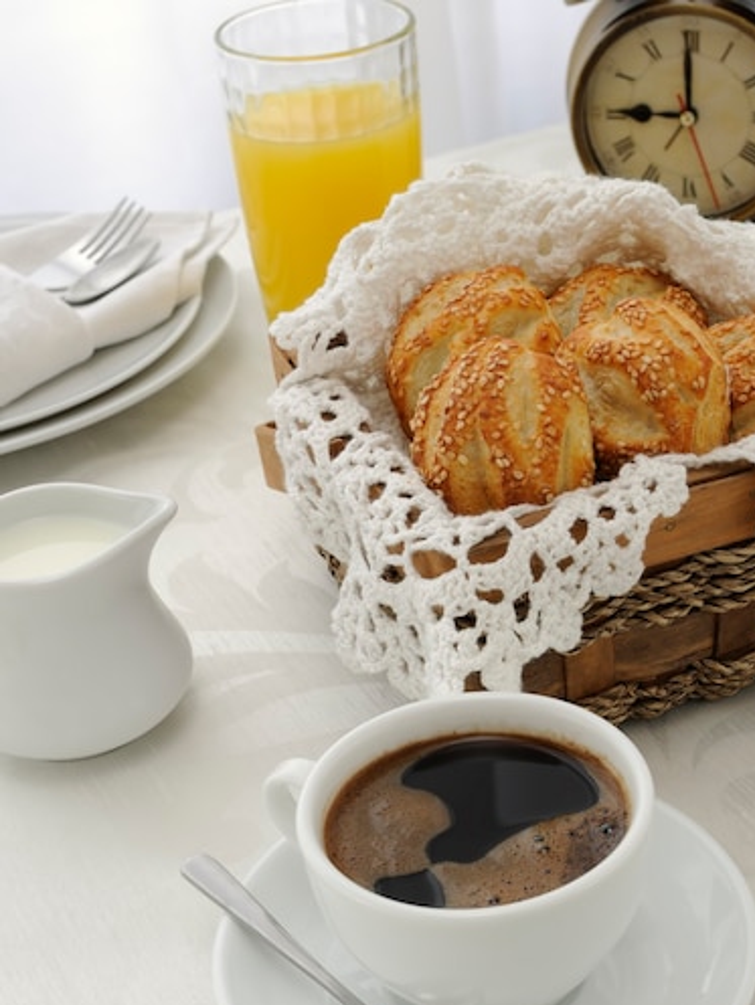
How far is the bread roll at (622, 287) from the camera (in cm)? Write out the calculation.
Endpoints: (550, 310), (698, 300)
Actual size ≈ 4.7 cm
Size in the image = √((698 − 550)² + (310 − 300)²) = 148 px
Focal length ≈ 2830 px
Depth = focal length × actual size / size in the image = 2830 × 4.7 / 148 = 89.9 cm
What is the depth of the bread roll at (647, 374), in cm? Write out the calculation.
Endpoints: (629, 299), (673, 454)
Actual size ≈ 4.8 cm
Size in the image = √((673 − 629)² + (454 − 299)²) = 161 px
Depth = focal length × actual size / size in the image = 2830 × 4.8 / 161 = 84.4 cm
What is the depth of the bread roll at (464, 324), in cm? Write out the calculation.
Endpoints: (386, 384), (540, 289)
Actual size ≈ 5.6 cm
Size in the image = √((540 − 386)² + (384 − 289)²) = 181 px
Depth = focal length × actual size / size in the image = 2830 × 5.6 / 181 = 87.6 cm
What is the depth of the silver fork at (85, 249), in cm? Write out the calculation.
Endpoints: (42, 289), (143, 207)
Actual size ≈ 5.1 cm
Size in the image = √((143 − 42)² + (289 − 207)²) = 130 px
Depth = focal length × actual size / size in the image = 2830 × 5.1 / 130 = 111.0 cm
